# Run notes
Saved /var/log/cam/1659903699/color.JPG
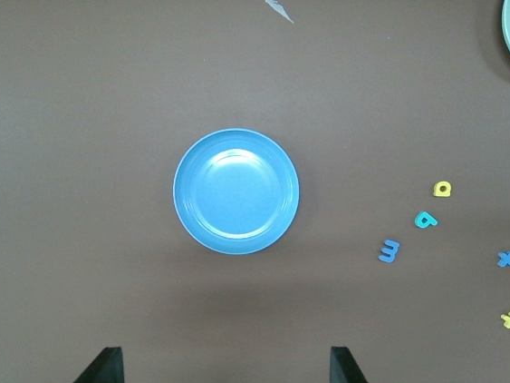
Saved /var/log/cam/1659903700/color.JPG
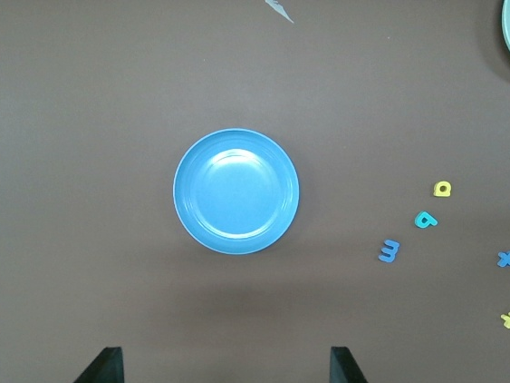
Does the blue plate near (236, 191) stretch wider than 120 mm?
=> Yep
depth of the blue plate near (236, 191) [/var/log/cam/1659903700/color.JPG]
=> It's roughly 568 mm from the lens.
